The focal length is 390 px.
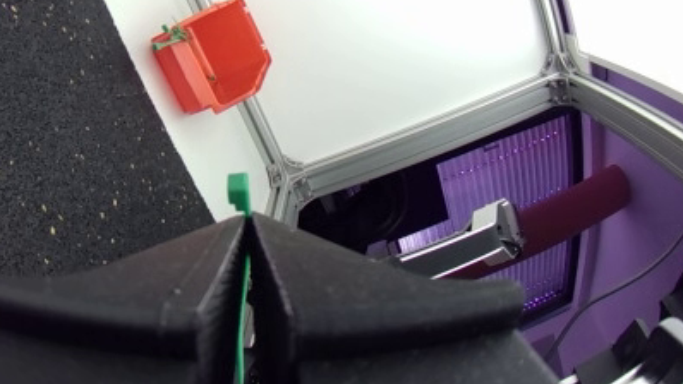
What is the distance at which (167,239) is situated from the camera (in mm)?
409

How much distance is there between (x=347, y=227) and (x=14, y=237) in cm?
125.6

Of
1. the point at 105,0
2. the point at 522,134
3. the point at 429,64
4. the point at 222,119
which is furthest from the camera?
the point at 522,134

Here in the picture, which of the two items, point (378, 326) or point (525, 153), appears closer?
point (378, 326)

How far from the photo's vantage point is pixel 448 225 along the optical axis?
3.14m

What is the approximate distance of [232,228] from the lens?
8.7 cm

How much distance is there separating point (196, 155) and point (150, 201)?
18.2 centimetres

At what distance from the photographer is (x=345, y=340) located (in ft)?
0.13

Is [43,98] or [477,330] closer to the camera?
[477,330]

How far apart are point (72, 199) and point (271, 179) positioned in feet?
2.03

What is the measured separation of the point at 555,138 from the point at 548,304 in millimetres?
1928

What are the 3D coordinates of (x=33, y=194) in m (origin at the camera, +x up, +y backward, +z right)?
(-0.012, -0.233, -0.233)

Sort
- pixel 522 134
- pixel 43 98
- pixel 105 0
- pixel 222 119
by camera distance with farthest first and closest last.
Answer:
pixel 522 134 > pixel 222 119 > pixel 105 0 > pixel 43 98

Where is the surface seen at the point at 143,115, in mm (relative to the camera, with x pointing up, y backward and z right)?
(89, -423, -240)

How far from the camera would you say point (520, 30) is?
0.80 meters

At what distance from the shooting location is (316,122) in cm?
88.6

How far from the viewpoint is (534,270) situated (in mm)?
3410

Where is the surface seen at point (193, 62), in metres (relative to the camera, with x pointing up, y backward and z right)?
(0.176, -0.483, -0.201)

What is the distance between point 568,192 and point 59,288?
2.91 m

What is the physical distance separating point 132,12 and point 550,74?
2.945ft

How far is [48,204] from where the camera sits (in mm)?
247

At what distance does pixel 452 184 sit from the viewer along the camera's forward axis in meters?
2.96

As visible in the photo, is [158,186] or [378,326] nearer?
[378,326]
